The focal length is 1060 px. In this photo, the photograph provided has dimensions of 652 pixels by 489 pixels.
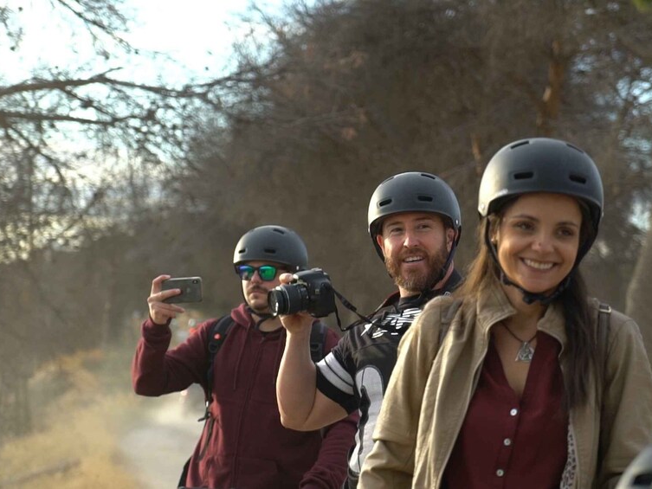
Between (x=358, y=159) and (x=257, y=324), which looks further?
(x=358, y=159)

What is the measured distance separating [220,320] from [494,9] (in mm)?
10078

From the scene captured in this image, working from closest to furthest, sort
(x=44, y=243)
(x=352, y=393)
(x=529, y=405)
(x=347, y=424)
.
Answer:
1. (x=529, y=405)
2. (x=352, y=393)
3. (x=347, y=424)
4. (x=44, y=243)

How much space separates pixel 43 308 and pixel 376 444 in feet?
32.1

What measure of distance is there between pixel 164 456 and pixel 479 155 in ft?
27.0

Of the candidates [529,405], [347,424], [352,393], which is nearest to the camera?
[529,405]

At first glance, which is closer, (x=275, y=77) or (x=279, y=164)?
(x=275, y=77)

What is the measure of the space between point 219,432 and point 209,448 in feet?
0.43

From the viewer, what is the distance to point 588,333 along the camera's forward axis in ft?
8.68

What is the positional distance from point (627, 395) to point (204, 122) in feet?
30.4

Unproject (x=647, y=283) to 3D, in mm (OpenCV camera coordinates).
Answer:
(4090, 496, 13572)

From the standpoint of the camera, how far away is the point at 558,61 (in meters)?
15.1

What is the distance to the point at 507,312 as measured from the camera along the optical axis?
9.02 feet

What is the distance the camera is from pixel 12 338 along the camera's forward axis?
11.7 meters

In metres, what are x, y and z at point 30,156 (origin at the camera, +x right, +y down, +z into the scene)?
(-2.96, -0.89, 10.65)

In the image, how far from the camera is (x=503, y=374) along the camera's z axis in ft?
8.84

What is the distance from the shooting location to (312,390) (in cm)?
366

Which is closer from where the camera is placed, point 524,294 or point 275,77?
point 524,294

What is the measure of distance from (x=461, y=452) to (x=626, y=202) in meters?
13.3

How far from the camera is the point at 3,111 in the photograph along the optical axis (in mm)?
10340

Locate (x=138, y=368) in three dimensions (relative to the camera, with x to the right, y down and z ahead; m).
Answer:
(-0.98, 0.65, 5.54)

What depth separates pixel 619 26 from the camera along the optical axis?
1325 centimetres

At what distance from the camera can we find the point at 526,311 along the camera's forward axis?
2.84m
